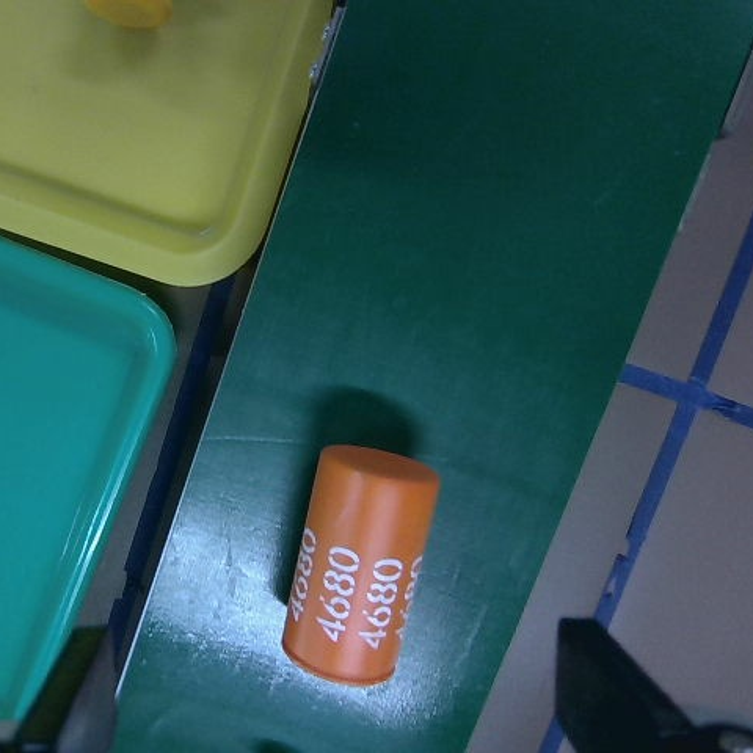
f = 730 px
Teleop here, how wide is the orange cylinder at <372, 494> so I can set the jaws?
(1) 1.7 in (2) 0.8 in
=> 1
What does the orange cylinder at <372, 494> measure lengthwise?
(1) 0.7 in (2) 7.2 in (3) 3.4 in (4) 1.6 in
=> 3
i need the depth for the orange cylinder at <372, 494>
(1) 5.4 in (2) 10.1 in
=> 2
